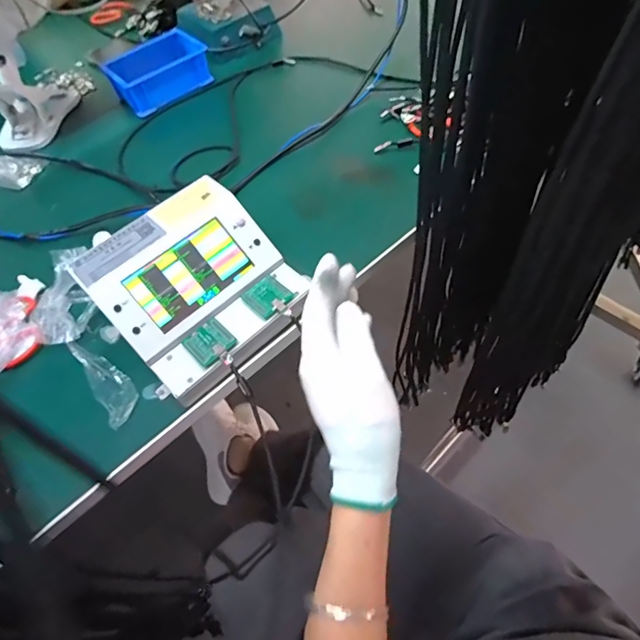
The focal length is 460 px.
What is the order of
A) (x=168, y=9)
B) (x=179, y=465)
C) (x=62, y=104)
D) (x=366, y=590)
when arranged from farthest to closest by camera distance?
(x=179, y=465)
(x=168, y=9)
(x=62, y=104)
(x=366, y=590)

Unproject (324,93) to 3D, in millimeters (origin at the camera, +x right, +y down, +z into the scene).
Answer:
(7, -375, 753)

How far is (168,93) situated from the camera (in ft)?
2.32

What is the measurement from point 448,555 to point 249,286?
390mm

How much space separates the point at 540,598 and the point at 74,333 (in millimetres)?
534

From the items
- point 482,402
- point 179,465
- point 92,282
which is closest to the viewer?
point 92,282

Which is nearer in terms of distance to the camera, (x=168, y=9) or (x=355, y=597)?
(x=355, y=597)

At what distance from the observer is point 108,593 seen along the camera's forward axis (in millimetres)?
379

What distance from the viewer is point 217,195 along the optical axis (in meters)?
0.47

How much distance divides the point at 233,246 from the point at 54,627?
0.34 metres

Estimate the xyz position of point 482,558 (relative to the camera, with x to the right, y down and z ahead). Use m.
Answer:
(0.187, 0.275, 0.525)

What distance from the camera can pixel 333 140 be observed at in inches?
24.70

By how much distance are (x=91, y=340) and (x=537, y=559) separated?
520 millimetres

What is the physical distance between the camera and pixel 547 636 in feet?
1.39

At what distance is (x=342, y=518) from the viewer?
295 millimetres

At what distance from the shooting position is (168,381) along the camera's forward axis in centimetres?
41.6

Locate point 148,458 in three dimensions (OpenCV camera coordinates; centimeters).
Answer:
(-13.6, 11.0, 36.2)

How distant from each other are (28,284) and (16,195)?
19.5 cm

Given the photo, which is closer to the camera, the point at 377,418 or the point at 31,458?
the point at 377,418

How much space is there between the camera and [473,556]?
1.737ft

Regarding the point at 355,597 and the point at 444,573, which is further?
the point at 444,573

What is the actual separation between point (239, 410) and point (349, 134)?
2.389 ft

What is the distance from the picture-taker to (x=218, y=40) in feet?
2.47
